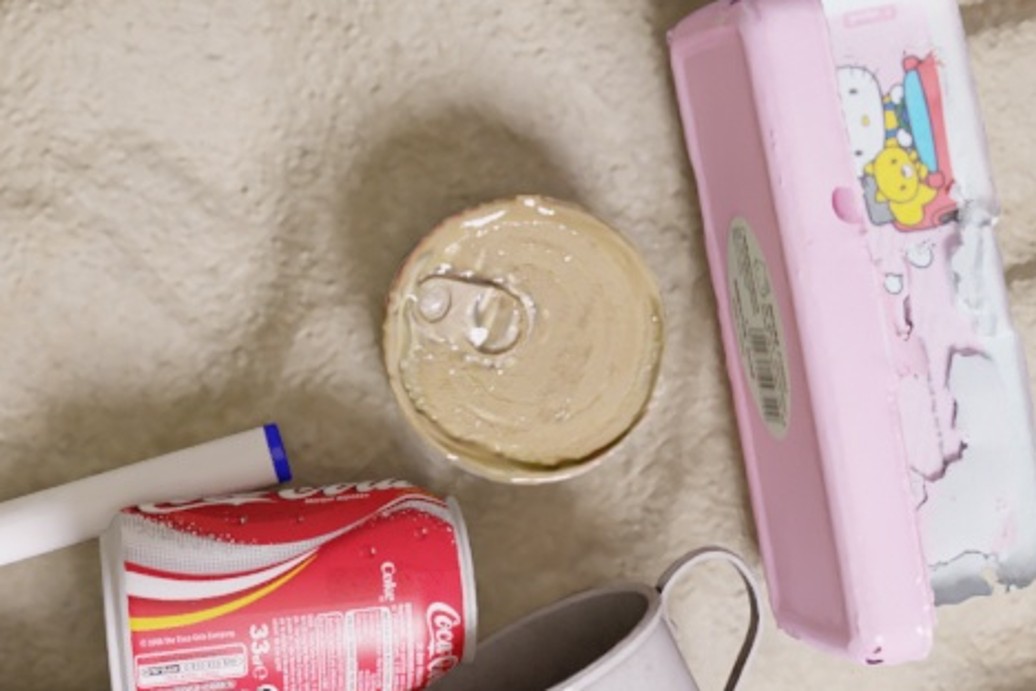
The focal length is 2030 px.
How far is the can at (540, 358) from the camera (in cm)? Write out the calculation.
Endpoints: (524, 196), (524, 484)
Physical size ≈ 8.8 cm
Apparent size = 484 - 196 = 288 px
Distance from the camera = focal length × physical size / apparent size = 2030 × 8.8 / 288 = 62.0 cm
